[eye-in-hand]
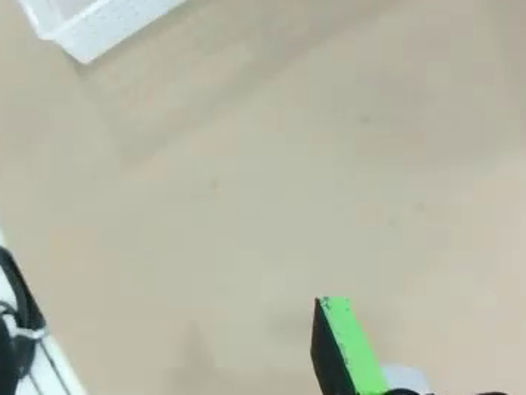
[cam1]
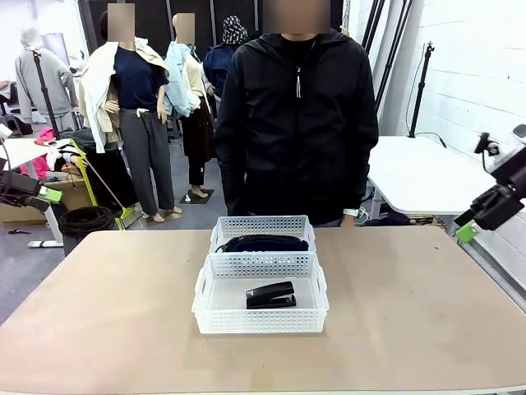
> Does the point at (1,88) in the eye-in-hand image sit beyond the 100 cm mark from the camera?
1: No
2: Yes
1: No
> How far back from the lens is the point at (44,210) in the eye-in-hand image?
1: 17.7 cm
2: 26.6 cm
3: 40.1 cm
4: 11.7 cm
3: 40.1 cm
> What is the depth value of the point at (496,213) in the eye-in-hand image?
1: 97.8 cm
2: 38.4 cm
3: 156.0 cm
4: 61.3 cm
2: 38.4 cm
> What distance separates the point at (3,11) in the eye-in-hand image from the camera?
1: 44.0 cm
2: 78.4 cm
1: 44.0 cm
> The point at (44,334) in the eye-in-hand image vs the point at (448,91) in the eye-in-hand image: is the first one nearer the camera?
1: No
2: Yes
1: No
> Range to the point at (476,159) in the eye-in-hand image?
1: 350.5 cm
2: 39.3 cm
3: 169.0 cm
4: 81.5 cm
2: 39.3 cm
